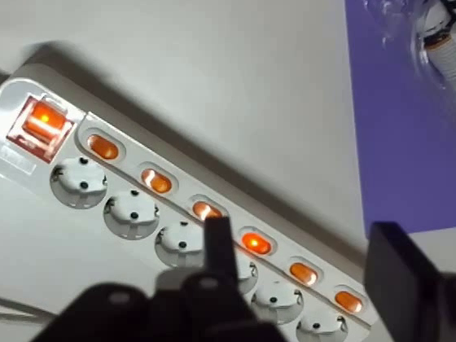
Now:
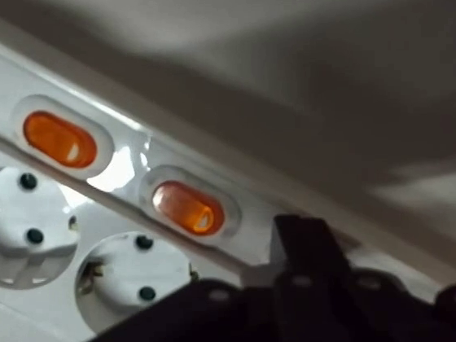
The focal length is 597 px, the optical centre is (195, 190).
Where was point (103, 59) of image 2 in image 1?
[172, 136]
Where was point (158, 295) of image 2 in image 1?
[187, 246]
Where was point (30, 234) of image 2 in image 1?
[132, 214]
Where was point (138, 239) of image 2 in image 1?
[182, 222]
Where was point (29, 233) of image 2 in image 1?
[132, 214]
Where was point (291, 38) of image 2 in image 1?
[259, 136]
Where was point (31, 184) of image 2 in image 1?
[135, 194]
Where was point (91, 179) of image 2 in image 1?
[168, 197]
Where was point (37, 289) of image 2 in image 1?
[138, 240]
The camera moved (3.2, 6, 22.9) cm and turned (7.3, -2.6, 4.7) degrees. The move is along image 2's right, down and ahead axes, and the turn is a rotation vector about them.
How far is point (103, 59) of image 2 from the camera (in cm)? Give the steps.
Same point in image 1: (172, 136)
Lens distortion: small
Without the rotation = (172, 136) rotated by (-7.3, 2.6, -4.7) degrees = (198, 213)
Parallax in y = 213 - 59 = 154 px
Pixels from centre = 213 - 190 = 23 px
Depth = (focal length × move down - pixels from centre × move ahead) / parallax = (597 × 6 - 23 × 22.9) / 154 = (3582 - 526.7) / 154 = 3055.3 / 154 = 19.8 cm
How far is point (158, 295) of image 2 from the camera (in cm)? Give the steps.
Same point in image 1: (187, 246)
Lens distortion: small
Without the rotation = (187, 246) rotated by (-7.3, 2.6, -4.7) degrees = (222, 323)
Parallax in x = 222 - 158 = 64 px
Pixels from centre = 222 - 195 = 27 px
Depth = (focal length × move right - pixels from centre × move ahead) / parallax = (597 × 3.2 - 27 × 22.9) / 64 = (1910.4 - 618.3) / 64 = 1292.1 / 64 = 20.2 cm
